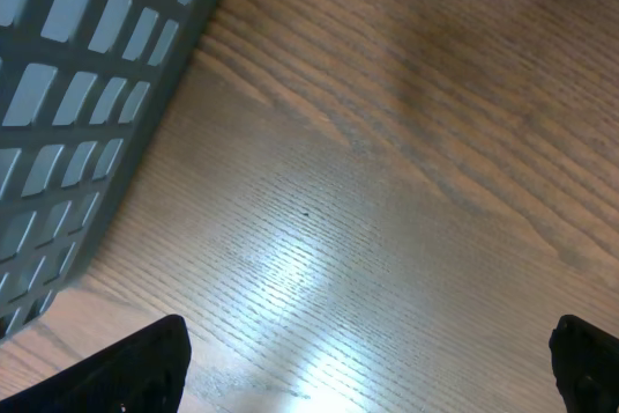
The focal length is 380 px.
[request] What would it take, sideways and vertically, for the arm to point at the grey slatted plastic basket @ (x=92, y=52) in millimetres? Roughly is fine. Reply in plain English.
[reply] Go 113 mm to the left and 61 mm up.
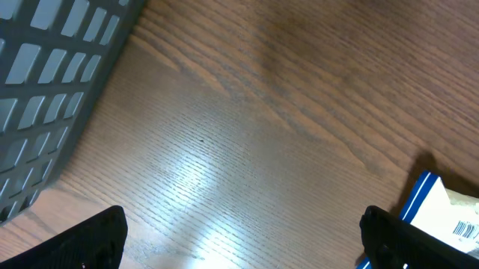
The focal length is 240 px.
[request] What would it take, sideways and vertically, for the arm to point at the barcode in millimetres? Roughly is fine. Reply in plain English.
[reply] Go 231 mm to the right and 124 mm down.
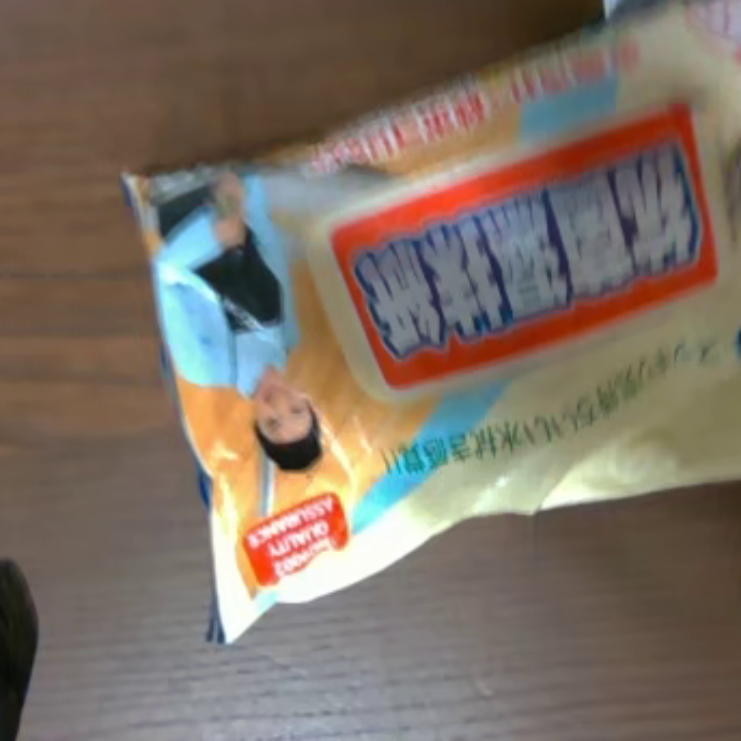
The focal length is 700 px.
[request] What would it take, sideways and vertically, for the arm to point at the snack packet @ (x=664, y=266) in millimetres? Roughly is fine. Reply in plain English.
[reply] Go 67 mm to the right and 23 mm up.
